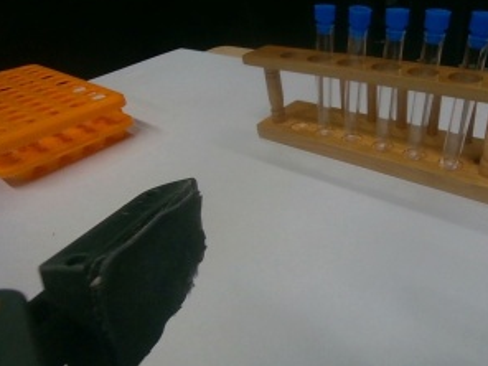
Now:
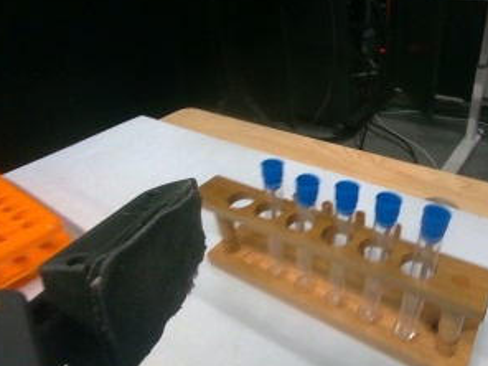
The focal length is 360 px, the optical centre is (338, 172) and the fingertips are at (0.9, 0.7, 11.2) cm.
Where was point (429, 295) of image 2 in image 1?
[477, 91]
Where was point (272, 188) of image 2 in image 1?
[324, 30]
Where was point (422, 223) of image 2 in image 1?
[471, 25]
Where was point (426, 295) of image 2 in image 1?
[474, 93]
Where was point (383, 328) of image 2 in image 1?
[428, 163]
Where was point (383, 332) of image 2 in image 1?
[428, 165]
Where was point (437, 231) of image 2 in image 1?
[485, 29]
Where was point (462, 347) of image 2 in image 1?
out of view
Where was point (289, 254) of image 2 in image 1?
[336, 121]
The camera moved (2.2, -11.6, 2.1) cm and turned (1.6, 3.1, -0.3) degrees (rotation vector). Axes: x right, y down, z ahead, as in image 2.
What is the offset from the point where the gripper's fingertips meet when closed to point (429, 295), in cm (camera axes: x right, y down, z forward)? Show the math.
Match in image 1: (477, 91)
Lens distortion: small
Corrected for the turn = (477, 91) rotated by (-1.6, -3.1, 0.3) degrees = (455, 104)
Shift in y = 104 - 295 = -191 px
Pixels from centre = 104 - 172 = -68 px
Depth = (focal length × move down - pixels from centre × move ahead) / shift = (360 × (-11.6) - (-68) × 2.1) / (-191) = (-4176 - (-142.8)) / (-191) = -4033.2 / (-191) = 21.1 cm
Right of the camera = (x - centre x) × depth / focal length = (429 - 338) × 21.1 / 360 = 5.3 cm
Down from the camera = (y - centre y) × depth / focal length = (295 - 172) × 21.1 / 360 = 7.2 cm
From the fingertips = (right, down, depth) - fingertips = (5.3, 7.2, 21.1) - (0.9, 0.7, 11.2) = (4.4, 6.5, 9.9) cm
Is that point where the fingertips would close? no
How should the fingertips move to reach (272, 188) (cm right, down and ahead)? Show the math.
Match in image 1: (324, 30)
Lens distortion: small
Corrected for the turn = (324, 30) rotated by (-1.6, -3.1, 0.3) degrees = (305, 41)
Shift in y = 41 - 188 = -147 px
Pixels from centre = 41 - 172 = -131 px
Depth = (focal length × move down - pixels from centre × move ahead) / shift = (360 × (-11.6) - (-131) × 2.1) / (-147) = (-4176 - (-275.1)) / (-147) = -3900.9 / (-147) = 26.5 cm
Right of the camera = (x - centre x) × depth / focal length = (272 - 338) × 26.5 / 360 = -4.9 cm
Down from the camera = (y - centre y) × depth / focal length = (188 - 172) × 26.5 / 360 = 1.2 cm
From the fingertips = (right, down, depth) - fingertips = (-4.9, 1.2, 26.5) - (0.9, 0.7, 11.2) = (-5.8, 0.5, 15.3) cm
Is that point where the fingertips would close? no
